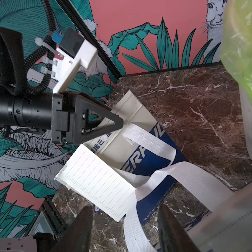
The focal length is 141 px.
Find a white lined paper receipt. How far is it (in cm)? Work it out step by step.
Position in the image: (96, 185)
Endpoints: (87, 199), (111, 168)
Size in pixels = √((111 - 87)² + (199 - 168)²) = 39 px
True size ≈ 6.9 cm
Distance from the camera = focal length × true size / size in pixels = 141 × 6.9 / 39 = 24.9 cm
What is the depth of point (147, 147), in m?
0.260
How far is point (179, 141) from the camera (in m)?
0.439
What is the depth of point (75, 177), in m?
0.242
